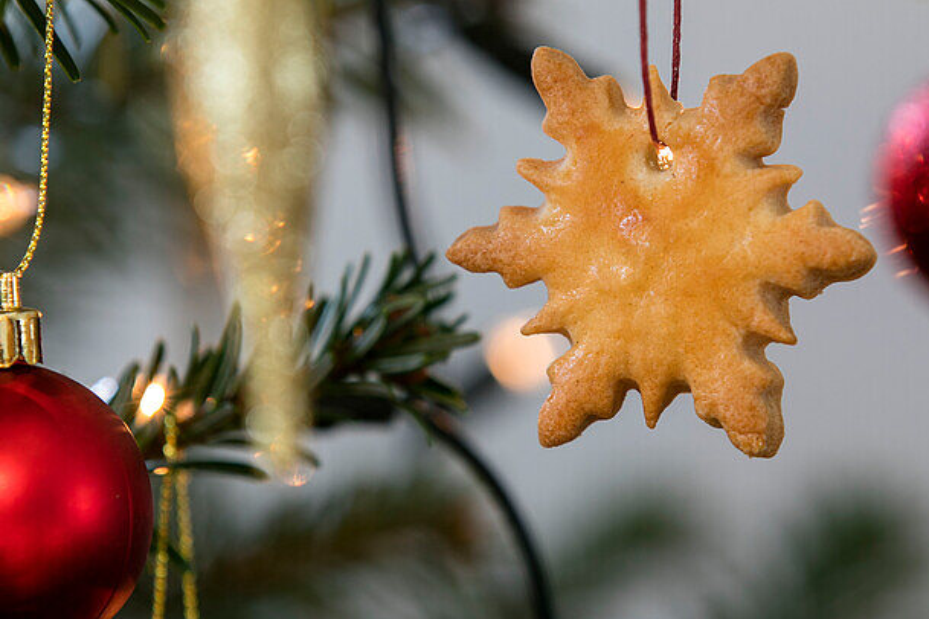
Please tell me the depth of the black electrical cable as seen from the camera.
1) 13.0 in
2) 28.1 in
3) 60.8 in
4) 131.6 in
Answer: 1
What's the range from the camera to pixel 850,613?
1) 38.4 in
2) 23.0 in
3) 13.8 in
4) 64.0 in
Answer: 2
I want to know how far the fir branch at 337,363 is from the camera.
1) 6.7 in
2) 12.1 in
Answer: 2
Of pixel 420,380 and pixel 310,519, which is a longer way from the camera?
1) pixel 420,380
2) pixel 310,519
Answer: 2
